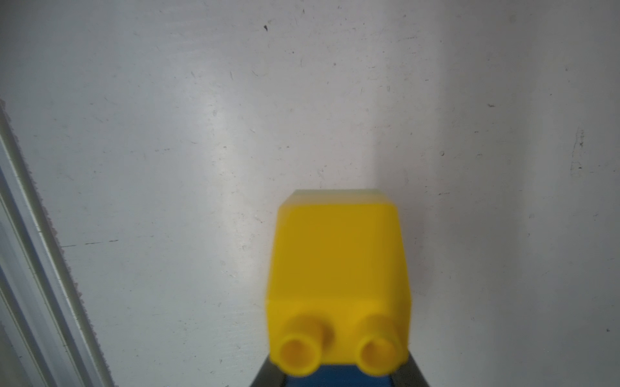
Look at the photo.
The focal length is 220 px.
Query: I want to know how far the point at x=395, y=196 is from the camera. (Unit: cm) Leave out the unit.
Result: 16.8
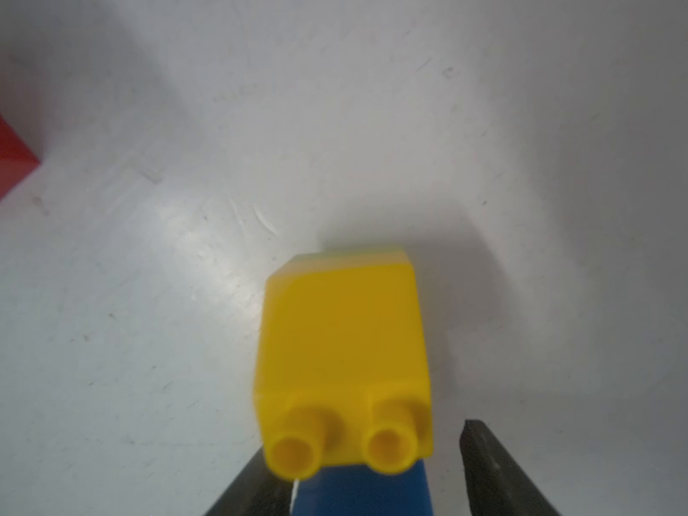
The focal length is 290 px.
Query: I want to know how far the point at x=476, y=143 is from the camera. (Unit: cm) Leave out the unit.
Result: 8.3
